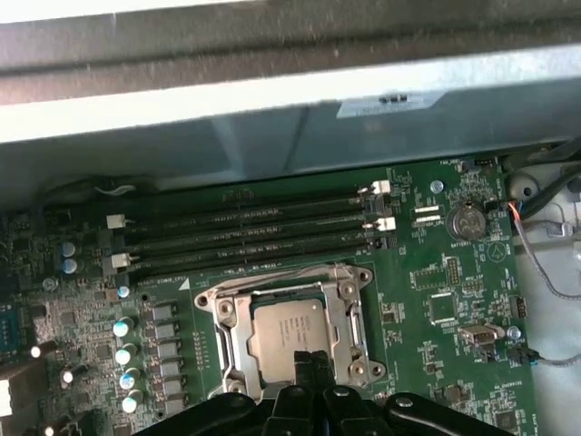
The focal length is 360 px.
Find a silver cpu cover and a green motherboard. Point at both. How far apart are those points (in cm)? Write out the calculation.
Silver cpu cover: at (269, 317), depth ≈ 19.9 cm
Green motherboard: at (120, 279), depth ≈ 18.3 cm
Offset across the image ≈ 7.9 cm
Depth offset = 19.9 - 18.3 = 1.6 cm
Total distance = √(offset across the image² + depth offset²) = √(7.9² + 1.6²) = 8.1 cm
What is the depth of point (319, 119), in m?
0.111
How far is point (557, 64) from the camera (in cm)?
6.5
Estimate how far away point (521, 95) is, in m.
0.115
